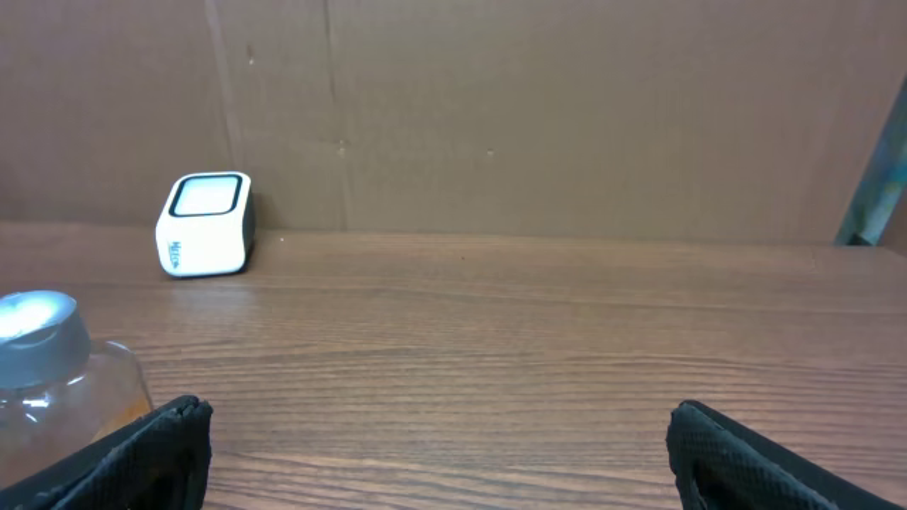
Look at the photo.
Test item: indicate whether the silver cap at (46, 342) is located left or right of the gripper. left
Tool tip moves 3 centimetres along its heading. Still short of the silver cap at (46, 342) afterwards? Yes.
